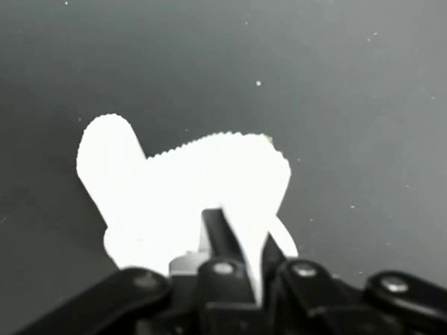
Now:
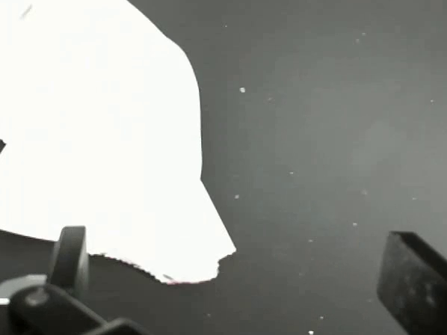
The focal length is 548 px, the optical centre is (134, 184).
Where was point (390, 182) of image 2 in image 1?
[386, 173]
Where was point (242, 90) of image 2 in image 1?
[258, 83]
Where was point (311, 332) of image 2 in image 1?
hidden
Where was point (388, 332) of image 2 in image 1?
hidden
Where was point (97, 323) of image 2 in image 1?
on the gripper
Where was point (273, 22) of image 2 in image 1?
[293, 22]
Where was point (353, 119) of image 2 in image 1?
[358, 115]
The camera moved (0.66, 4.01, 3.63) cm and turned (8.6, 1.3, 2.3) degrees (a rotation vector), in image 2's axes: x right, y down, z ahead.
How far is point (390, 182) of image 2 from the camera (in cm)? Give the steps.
Match in image 1: (386, 173)
Lens distortion: small
Corrected for the turn = (386, 173) rotated by (-8.6, -1.3, -2.3) degrees = (374, 245)
Shift in y = 245 − 182 = 63 px
Pixels from centre = 245 − 184 = 61 px
Depth = (focal length × move down − pixels from centre × move ahead) / shift = (548 × 4.01 − 61 × 3.63) / 63 = (2197.48 − 221.43) / 63 = 1976.05 / 63 = 31.4 cm
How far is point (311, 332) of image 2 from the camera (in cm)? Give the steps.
Match in image 1: hidden, so can't triangulate
Estimated depth ≈ 31.7 cm
